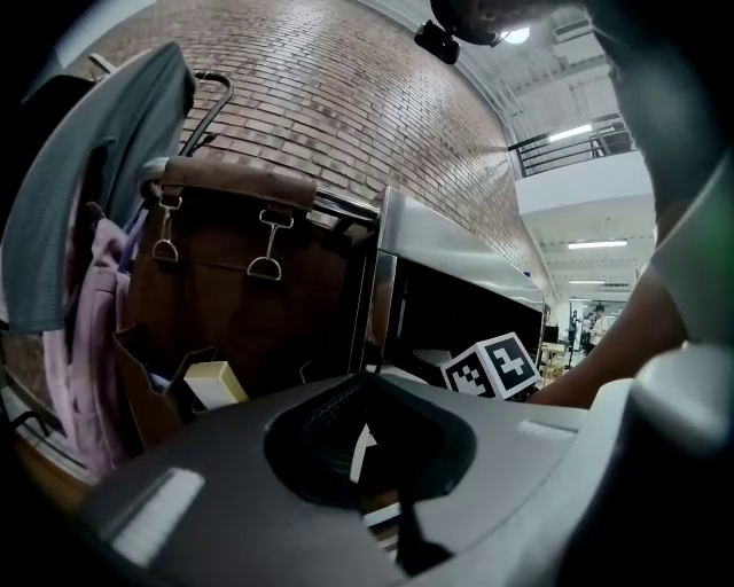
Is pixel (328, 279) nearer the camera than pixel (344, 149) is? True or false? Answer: True
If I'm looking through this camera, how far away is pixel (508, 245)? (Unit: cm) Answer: 155.9 cm
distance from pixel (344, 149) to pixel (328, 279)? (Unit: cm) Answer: 73.3 cm
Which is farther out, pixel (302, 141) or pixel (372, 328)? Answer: Pixel (302, 141)
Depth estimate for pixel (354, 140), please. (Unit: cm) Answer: 63.7 cm
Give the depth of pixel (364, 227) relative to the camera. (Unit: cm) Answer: 19.1 cm
